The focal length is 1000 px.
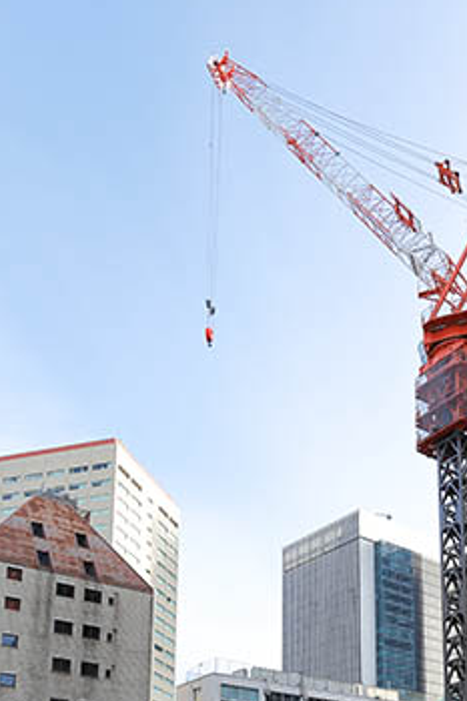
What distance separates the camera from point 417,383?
7550cm

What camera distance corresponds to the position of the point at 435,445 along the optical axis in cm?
7346

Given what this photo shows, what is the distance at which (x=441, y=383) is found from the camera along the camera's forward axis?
72558 mm

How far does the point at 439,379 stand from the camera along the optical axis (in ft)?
239

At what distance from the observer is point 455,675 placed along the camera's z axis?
67105 millimetres

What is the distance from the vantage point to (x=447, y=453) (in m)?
72.1

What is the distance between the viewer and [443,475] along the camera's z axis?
71.5 metres

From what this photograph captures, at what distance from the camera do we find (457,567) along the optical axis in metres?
68.6

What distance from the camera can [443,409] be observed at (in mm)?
71652
